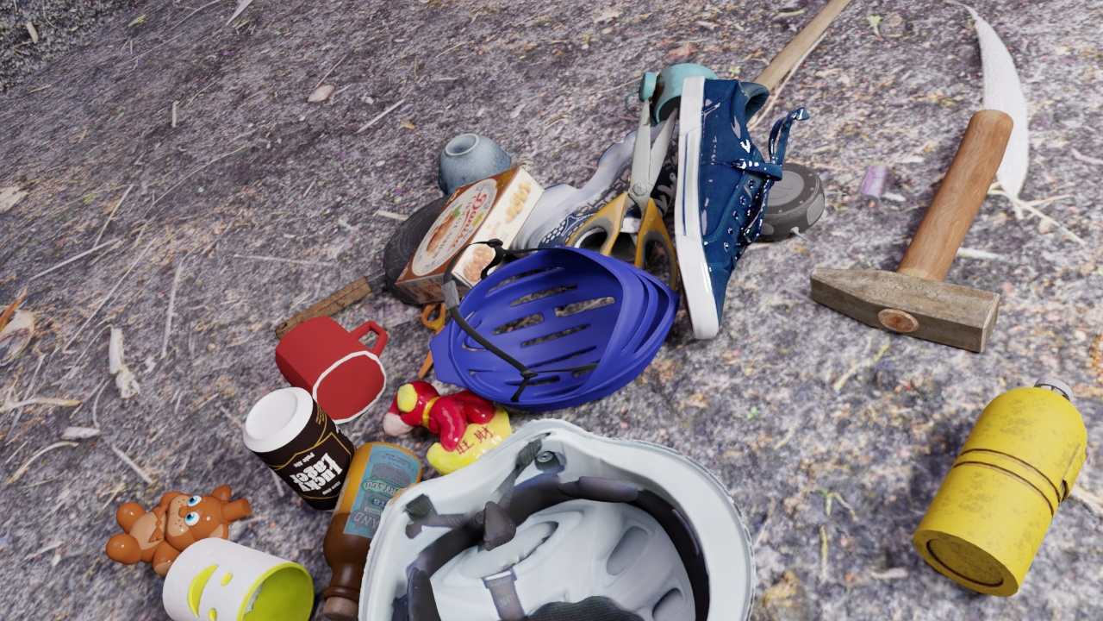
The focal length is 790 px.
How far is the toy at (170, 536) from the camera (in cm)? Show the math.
Edge pixels: (105, 548), (250, 514)
Physical span parallel to the image plane ≈ 15.1 cm
Apparent span = sqrt((250 - 105)^2 + (548 - 514)^2) = 149 px
Distance = focal length * physical span / apparent span = 790 * 15.1 / 149 = 80.1 cm
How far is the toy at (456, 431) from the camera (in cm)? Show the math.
Edge pixels: (397, 389), (501, 441)
Physical span parallel to the image plane ≈ 11.5 cm
Apparent span = sqrt((501 - 397)^2 + (441 - 389)^2) = 116 px
Distance = focal length * physical span / apparent span = 790 * 11.5 / 116 = 78.3 cm
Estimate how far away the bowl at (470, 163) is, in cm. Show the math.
Edge pixels: (438, 185), (508, 154)
Physical span parallel to the image plane ≈ 10.6 cm
Apparent span = sqrt((508 - 438)^2 + (185 - 154)^2) = 77 px
Distance = focal length * physical span / apparent span = 790 * 10.6 / 77 = 108.8 cm
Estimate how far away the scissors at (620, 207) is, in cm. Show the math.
Edge pixels: (674, 108), (674, 291)
Physical span parallel to the image plane ≈ 19.2 cm
Apparent span = 291 - 108 = 183 px
Distance = focal length * physical span / apparent span = 790 * 19.2 / 183 = 82.9 cm
